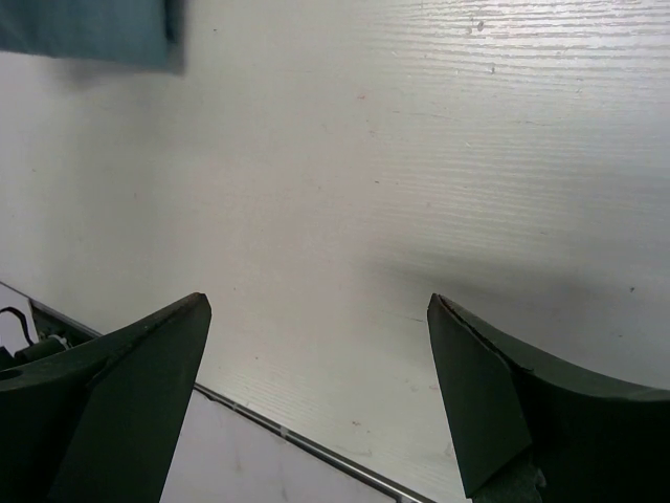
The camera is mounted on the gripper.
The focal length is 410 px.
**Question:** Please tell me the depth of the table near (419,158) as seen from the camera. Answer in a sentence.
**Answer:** Looking through the camera, the table near (419,158) is about 245 millimetres away.

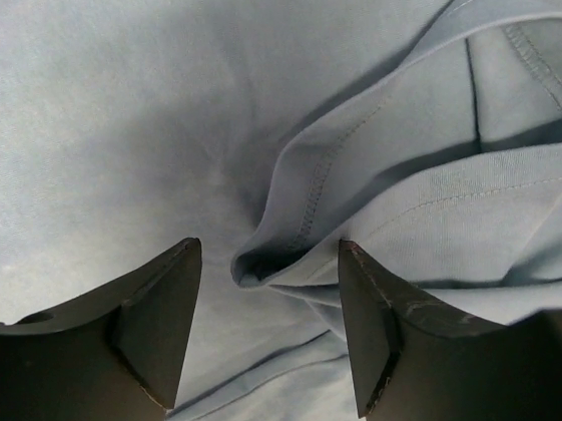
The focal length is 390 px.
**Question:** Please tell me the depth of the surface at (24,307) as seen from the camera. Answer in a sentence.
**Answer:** Looking through the camera, the surface at (24,307) is about 172 millimetres away.

